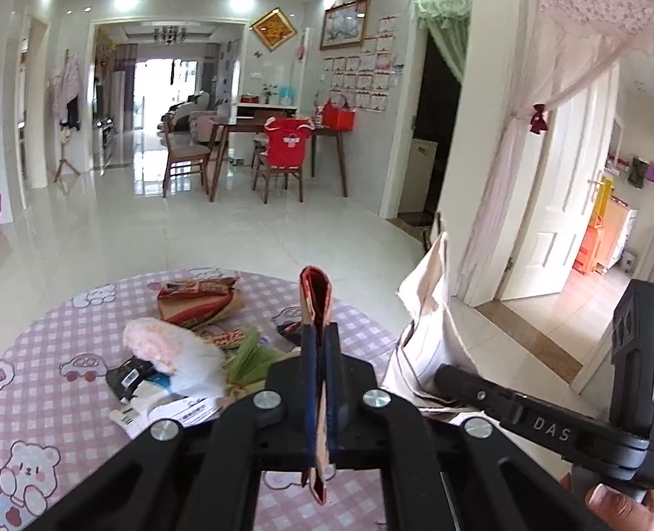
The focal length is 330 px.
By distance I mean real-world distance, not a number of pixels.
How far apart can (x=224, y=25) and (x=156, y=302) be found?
4.910 meters

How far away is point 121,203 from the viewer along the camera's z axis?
2599mm

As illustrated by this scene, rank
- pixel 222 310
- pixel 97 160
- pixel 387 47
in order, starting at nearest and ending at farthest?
pixel 222 310 → pixel 387 47 → pixel 97 160

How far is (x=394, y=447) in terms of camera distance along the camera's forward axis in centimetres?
6.5

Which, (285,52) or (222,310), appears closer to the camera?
(222,310)

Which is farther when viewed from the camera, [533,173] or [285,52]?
[285,52]

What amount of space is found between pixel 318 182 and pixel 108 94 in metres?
3.664

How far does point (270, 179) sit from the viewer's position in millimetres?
3544

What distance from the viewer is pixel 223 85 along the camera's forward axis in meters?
4.342

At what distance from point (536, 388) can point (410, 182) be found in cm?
225.3

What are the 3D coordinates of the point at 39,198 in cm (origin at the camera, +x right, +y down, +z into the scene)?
(-311.3, -69.0, 247.6)

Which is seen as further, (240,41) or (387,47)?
(240,41)

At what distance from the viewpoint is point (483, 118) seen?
5.031ft

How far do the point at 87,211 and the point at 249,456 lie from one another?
3.167 meters

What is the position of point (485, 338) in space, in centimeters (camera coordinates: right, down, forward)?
(87.4, 41.0, 163.7)

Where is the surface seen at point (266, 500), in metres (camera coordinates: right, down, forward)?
(-0.049, 0.199, 0.221)

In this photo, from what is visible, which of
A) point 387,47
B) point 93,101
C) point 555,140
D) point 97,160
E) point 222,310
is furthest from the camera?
point 97,160

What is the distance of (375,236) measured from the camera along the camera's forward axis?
2648mm

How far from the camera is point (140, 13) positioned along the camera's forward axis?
107.49 inches

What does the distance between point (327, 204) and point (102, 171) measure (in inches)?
119.18

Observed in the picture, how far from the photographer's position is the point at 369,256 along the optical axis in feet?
7.628

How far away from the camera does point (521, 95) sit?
131.9 centimetres

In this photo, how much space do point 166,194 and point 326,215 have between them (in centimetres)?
159.5
